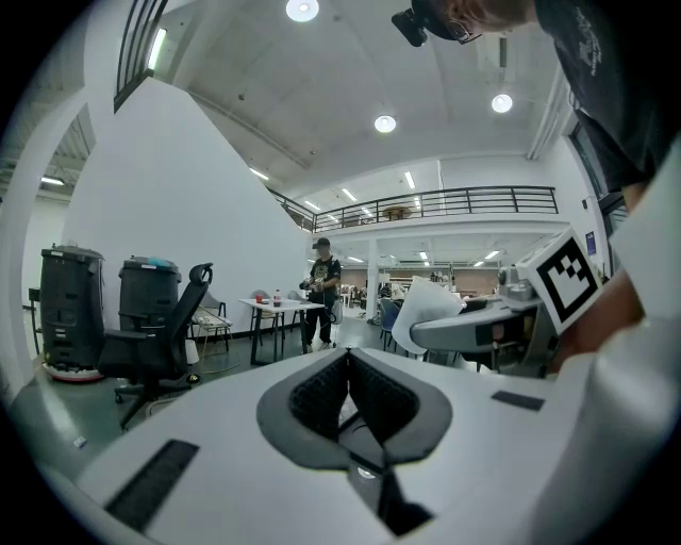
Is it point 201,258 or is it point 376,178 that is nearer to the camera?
point 201,258

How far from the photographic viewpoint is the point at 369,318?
4.30m

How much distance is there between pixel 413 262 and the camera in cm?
578.1

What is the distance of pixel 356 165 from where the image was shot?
202.06 inches

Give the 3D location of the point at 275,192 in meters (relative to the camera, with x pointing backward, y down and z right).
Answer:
(-4.481, -2.475, -2.110)

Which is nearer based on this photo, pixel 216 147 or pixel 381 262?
pixel 216 147

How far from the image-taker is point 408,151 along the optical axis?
165.19 inches

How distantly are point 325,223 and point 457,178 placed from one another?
4.86m

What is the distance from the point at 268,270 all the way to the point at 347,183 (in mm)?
5673

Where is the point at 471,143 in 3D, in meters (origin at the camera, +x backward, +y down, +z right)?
(-3.210, -3.817, 3.818)

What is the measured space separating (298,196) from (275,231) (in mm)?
4768

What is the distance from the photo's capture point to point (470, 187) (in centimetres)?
330.9

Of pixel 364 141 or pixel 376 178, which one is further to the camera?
pixel 376 178

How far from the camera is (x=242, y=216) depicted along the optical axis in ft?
7.35

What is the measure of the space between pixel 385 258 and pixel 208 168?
171.91 inches

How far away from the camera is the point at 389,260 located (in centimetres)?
450.5

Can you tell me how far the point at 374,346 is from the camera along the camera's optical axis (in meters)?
2.60
